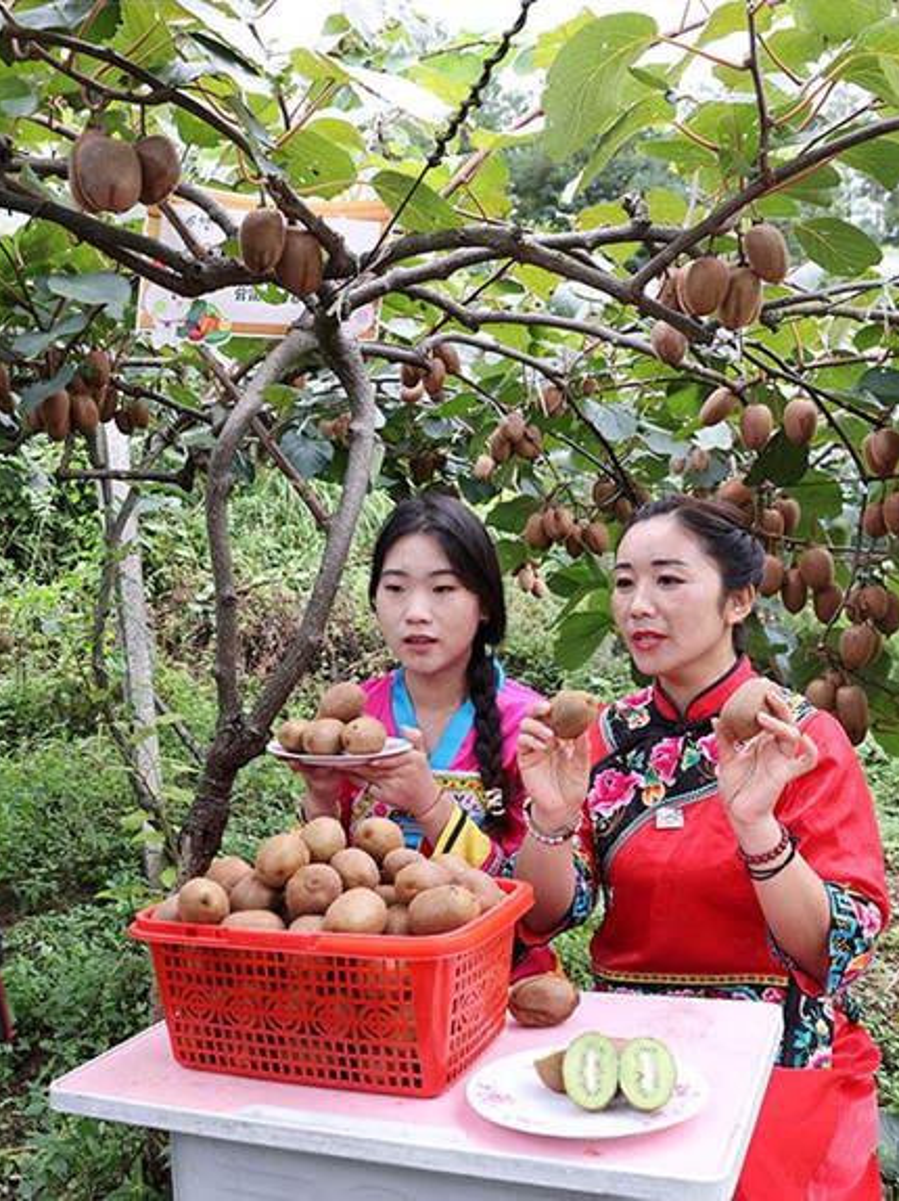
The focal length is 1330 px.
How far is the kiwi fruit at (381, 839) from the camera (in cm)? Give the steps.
Edges: (352, 839), (404, 839)
Physical size ≈ 5.9 cm
Size in pixels = 404 - 352 = 52 px
Distance = focal length × physical size / size in pixels = 1330 × 5.9 / 52 = 150.9 cm
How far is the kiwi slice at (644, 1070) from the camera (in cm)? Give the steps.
Edges: (647, 1037), (647, 1112)
Physical size ≈ 6.9 cm
Size in pixels = 1112 - 1037 = 75 px
Distance = focal length × physical size / size in pixels = 1330 × 6.9 / 75 = 122.4 cm
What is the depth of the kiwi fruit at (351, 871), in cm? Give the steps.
Edges: (329, 865), (378, 865)
Physical size ≈ 5.1 cm
Size in pixels = 378 - 329 = 49 px
Distance = focal length × physical size / size in pixels = 1330 × 5.1 / 49 = 138.4 cm
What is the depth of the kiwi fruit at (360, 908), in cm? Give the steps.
Edges: (324, 913), (388, 913)
Physical size ≈ 6.2 cm
Size in pixels = 388 - 324 = 64 px
Distance = focal length × physical size / size in pixels = 1330 × 6.2 / 64 = 128.8 cm
